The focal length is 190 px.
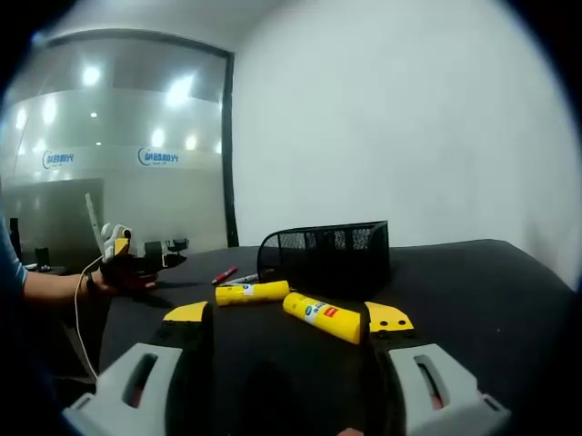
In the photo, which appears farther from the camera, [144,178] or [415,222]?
[144,178]

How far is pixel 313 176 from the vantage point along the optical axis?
733 mm

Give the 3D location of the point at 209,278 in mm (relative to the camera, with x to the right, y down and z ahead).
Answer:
(-193, 151, 422)

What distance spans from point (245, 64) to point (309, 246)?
134.4cm

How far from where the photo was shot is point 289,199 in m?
0.819

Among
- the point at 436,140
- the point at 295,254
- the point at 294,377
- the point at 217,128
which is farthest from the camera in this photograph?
the point at 217,128

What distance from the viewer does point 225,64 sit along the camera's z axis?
1.099 m

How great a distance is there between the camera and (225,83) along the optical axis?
1.100m

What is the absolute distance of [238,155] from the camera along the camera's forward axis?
1.058 metres

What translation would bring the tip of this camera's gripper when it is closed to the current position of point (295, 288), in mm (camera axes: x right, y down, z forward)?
(-1, 68, 187)

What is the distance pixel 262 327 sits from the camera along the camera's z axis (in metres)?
0.195

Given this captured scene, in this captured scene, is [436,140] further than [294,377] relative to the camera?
Yes

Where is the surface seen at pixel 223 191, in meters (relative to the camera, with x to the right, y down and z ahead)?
(-0.393, -0.151, 1.097)

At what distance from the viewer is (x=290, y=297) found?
224 mm

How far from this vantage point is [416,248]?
0.457m

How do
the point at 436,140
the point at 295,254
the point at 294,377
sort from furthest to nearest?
1. the point at 436,140
2. the point at 295,254
3. the point at 294,377

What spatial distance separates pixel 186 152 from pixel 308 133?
689mm

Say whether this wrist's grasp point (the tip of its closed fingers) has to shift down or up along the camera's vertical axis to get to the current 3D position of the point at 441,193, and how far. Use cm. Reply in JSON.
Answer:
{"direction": "up", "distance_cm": 12.2}

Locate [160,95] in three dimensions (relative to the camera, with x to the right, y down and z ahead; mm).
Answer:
(-767, -721, 784)

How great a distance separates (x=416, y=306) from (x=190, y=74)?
60.33 inches

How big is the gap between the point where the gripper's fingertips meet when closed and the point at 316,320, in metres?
0.070

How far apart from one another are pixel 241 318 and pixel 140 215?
863 millimetres

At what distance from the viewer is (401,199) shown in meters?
0.520

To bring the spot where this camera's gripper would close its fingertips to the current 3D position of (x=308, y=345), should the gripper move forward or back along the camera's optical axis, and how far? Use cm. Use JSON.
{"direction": "forward", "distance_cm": 2.4}

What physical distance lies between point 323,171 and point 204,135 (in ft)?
2.563

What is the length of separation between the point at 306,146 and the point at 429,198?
0.506m
